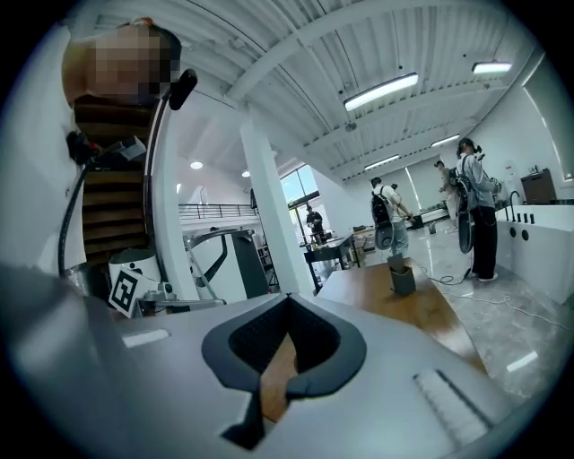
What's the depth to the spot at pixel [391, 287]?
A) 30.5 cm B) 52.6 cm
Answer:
B
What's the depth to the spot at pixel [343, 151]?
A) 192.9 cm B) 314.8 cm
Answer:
B
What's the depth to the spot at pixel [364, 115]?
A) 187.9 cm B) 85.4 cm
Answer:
A
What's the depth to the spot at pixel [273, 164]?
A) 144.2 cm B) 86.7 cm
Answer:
A
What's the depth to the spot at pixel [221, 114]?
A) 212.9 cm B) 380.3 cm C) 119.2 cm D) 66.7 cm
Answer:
C
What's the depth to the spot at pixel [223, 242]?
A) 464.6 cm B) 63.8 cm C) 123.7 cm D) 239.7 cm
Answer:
C
